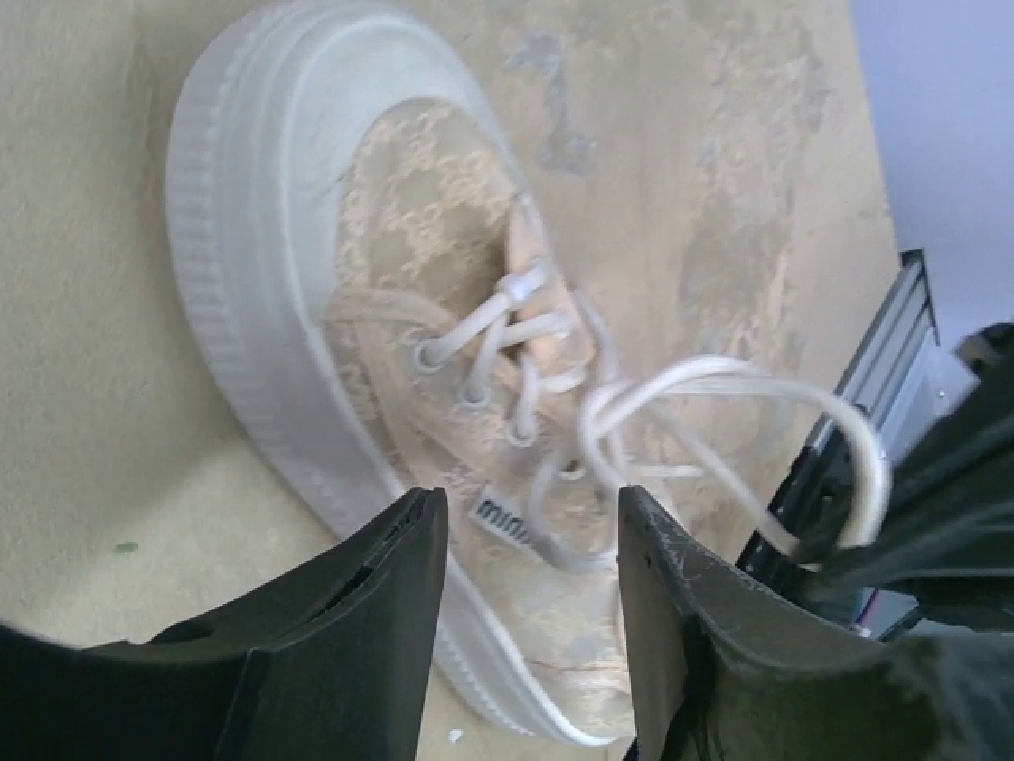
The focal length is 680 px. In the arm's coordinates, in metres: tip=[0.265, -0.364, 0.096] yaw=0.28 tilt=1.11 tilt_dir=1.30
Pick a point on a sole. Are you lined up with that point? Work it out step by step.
Sole: pixel (316, 62)
Spot straight below the gripper: (334, 475)
Gap right in the image: about -0.035 m
Gap up in the image: about 0.095 m
Image right, in the arm's axes = (cos(yaw), sin(yaw)) = (cos(0.28), sin(0.28)) = (0.961, 0.276)
Image up, in the arm's axes = (-sin(yaw), cos(yaw)) = (-0.276, 0.961)
Move = gap right * image right + gap up * image up = -0.035 * (0.961, 0.276) + 0.095 * (-0.276, 0.961) = (-0.060, 0.082) m
Goal = tip + move = (0.265, -0.364) + (-0.060, 0.082) = (0.205, -0.282) m
Distance to move = sqrt((-0.060)^2 + 0.082^2) = 0.102 m
Lined up (within 0.02 m)? 0.102 >= 0.02, so no
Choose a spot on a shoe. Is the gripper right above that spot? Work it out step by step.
Shoe: pixel (409, 349)
Spot straight below the gripper: (334, 475)
Gap right in the image: about -0.007 m (measured parallel to the ground, though from here the point appears right of the landing spot)
Gap up in the image: about 0.034 m
Image right, in the arm's axes = (cos(yaw), sin(yaw)) = (cos(0.28), sin(0.28)) = (0.961, 0.276)
Image up, in the arm's axes = (-sin(yaw), cos(yaw)) = (-0.276, 0.961)
Move = gap right * image right + gap up * image up = -0.007 * (0.961, 0.276) + 0.034 * (-0.276, 0.961) = (-0.016, 0.031) m
Goal = tip + move = (0.265, -0.364) + (-0.016, 0.031) = (0.249, -0.333) m
Distance to move = sqrt((-0.016)^2 + 0.031^2) = 0.035 m
Lined up (within 0.02 m)? 0.035 >= 0.02, so no
